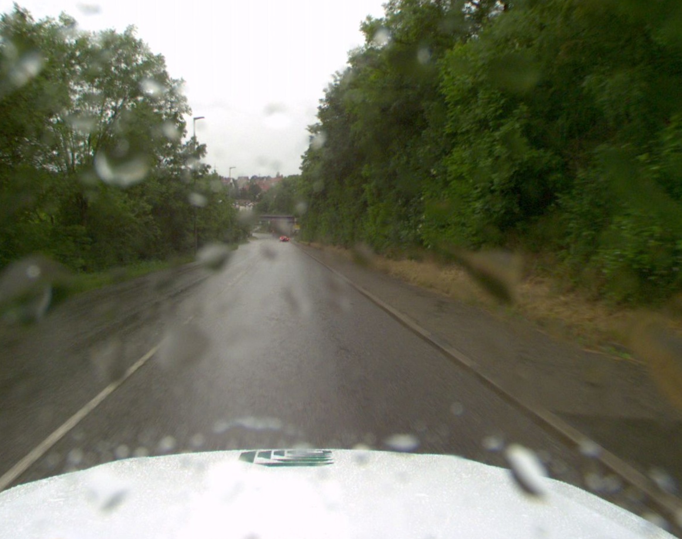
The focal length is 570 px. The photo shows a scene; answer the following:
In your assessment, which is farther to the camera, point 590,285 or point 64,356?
point 590,285

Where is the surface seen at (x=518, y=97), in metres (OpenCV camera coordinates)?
(4.06, -3.97, 13.61)

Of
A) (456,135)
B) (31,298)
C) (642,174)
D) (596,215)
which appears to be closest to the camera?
(642,174)

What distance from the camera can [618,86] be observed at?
9310 millimetres

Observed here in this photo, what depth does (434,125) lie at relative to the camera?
1792 centimetres

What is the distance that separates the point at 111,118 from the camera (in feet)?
80.3

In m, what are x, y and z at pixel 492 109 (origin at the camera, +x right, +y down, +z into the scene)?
(3.39, -3.62, 13.26)

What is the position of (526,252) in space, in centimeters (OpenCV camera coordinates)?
(422, -43, 1385)

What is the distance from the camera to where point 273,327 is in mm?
9516

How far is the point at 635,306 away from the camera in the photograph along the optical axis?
8.84 metres

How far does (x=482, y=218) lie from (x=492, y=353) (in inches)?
346

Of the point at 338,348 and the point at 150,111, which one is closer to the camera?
the point at 338,348

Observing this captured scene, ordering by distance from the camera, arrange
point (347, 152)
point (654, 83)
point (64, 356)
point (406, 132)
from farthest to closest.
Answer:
point (347, 152) → point (406, 132) → point (654, 83) → point (64, 356)

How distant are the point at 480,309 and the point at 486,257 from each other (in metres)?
3.44

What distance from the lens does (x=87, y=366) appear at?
6.72 meters

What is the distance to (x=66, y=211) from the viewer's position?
74.5 ft

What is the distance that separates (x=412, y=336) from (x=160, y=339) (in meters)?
3.80

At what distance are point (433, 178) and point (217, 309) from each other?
34.7 ft

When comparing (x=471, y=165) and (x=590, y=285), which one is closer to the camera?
(x=590, y=285)

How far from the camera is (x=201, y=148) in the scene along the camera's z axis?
123ft

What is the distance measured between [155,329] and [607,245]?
305 inches

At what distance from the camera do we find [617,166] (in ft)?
34.9

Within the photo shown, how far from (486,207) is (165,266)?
17.9 m
